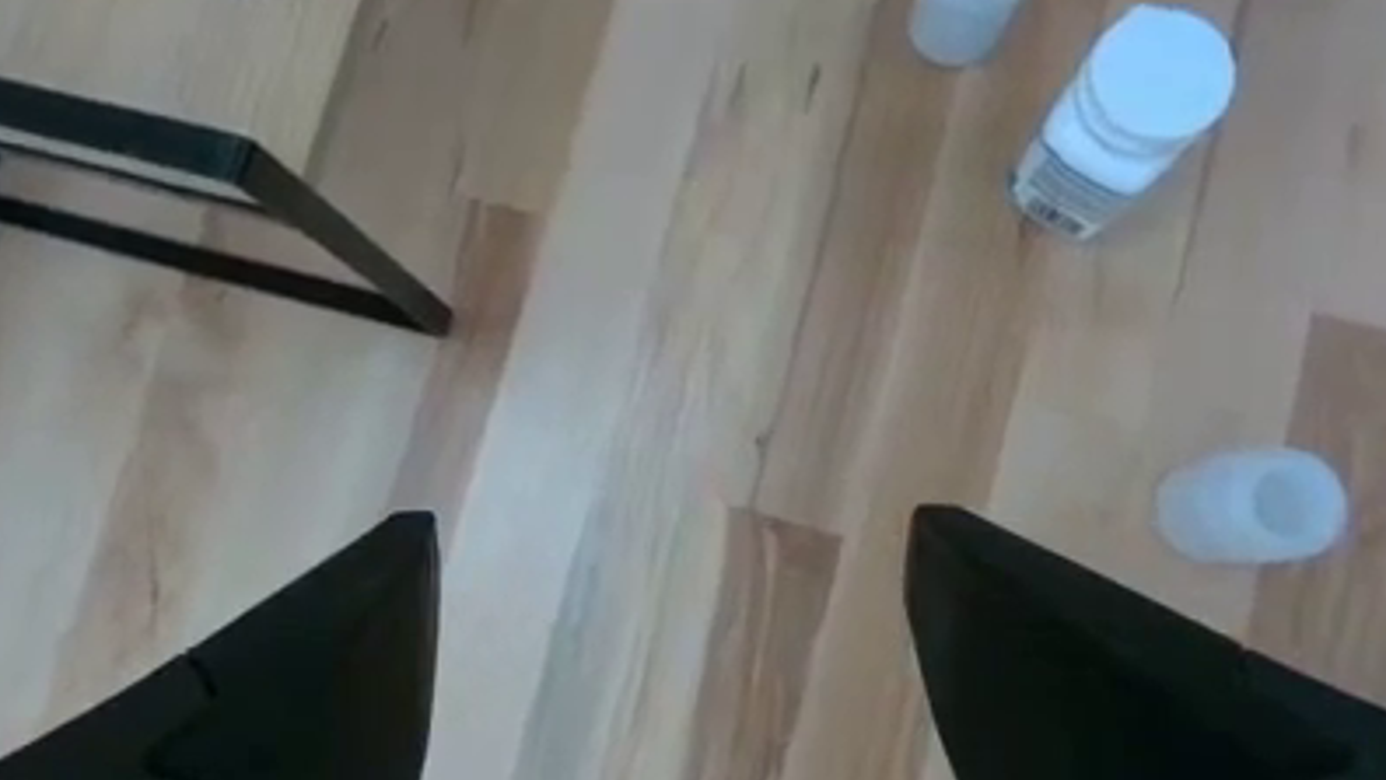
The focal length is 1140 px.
Sanity check: how long is the white-capped medicine bottle at x=1142, y=103 really?

Approximately 3.3 inches

width of the white-capped medicine bottle at x=1142, y=103?

Approximately 1.5 inches

please estimate depth for the white-capped medicine bottle at x=1142, y=103

Approximately 12.5 inches

